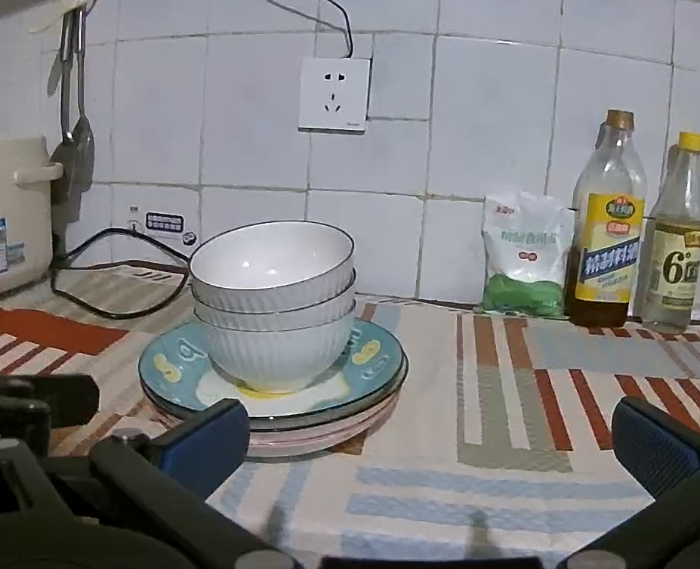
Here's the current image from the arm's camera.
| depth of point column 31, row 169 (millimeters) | 640 |
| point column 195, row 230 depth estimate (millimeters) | 758 |
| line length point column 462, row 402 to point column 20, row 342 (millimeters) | 446 |
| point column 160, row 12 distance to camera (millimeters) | 682 |
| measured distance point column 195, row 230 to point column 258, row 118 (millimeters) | 178 |
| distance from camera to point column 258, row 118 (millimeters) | 699 |
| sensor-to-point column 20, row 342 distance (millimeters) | 514 |
